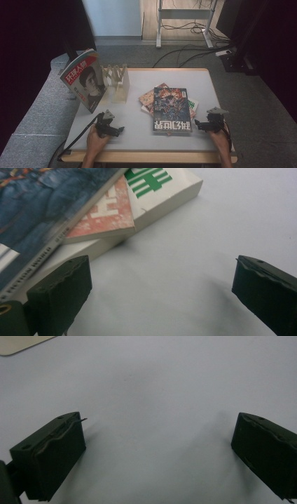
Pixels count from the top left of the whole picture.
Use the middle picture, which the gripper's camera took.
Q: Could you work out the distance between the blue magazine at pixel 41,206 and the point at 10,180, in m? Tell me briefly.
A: roughly 0.041 m
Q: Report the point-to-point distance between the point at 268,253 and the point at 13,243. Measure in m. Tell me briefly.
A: Around 0.174 m.
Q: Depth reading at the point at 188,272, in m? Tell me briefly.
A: I'd say 0.111 m.
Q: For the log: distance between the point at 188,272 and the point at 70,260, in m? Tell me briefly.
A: roughly 0.078 m
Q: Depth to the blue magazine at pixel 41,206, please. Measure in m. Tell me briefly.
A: About 0.099 m from the camera.
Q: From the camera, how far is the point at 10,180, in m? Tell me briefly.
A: Estimated at 0.112 m.
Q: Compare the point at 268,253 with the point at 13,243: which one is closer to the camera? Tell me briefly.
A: I'd say the point at 13,243.
